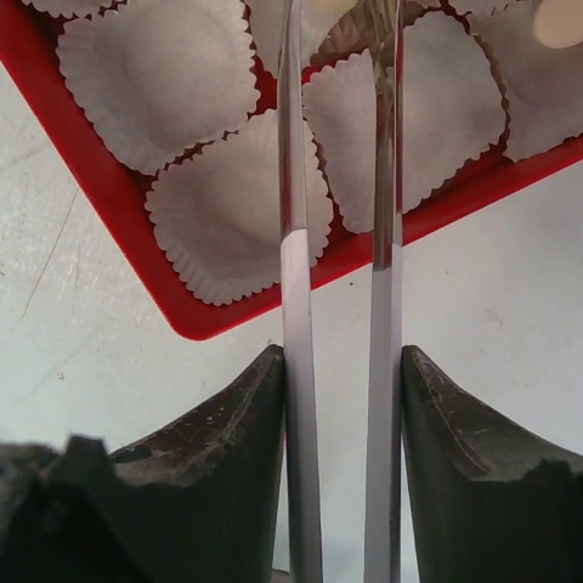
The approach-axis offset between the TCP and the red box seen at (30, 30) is 0.130 m.
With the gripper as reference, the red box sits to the left.
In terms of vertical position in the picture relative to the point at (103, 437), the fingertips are further up.
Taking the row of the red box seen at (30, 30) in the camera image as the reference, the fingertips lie below it.
